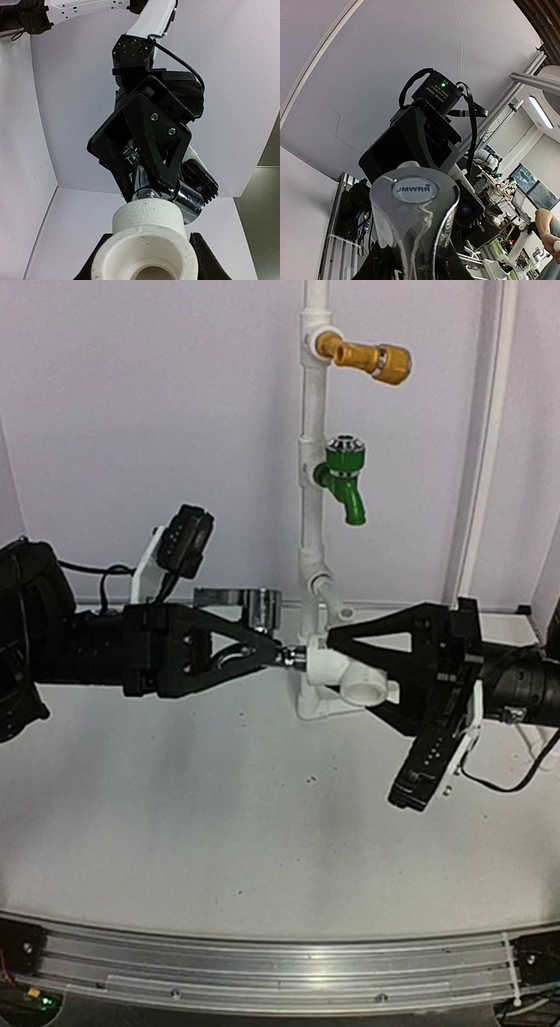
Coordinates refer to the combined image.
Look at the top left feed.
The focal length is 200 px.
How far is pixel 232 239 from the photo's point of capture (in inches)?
30.58

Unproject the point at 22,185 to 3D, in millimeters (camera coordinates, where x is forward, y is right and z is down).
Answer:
(608, -408, 155)

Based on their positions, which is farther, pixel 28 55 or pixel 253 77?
pixel 253 77

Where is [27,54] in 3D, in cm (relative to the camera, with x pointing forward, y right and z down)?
(55.9, -38.0, -28.2)

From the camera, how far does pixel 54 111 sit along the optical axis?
28.82 inches

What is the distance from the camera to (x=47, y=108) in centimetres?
72.3

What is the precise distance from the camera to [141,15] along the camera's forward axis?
31.5 cm

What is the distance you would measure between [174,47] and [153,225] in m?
0.621

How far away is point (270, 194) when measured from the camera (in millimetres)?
1096

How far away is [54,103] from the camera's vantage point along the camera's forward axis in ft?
2.337

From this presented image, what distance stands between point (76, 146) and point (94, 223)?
13.78 inches

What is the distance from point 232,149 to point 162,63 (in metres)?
0.480

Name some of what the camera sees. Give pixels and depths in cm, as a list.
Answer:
- fitting (145, 236): 6.8 cm

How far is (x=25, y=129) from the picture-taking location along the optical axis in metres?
0.619

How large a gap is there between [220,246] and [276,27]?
91.1 cm

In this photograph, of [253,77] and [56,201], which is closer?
[253,77]

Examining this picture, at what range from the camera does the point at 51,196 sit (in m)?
0.856

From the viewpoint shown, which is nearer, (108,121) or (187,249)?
(187,249)
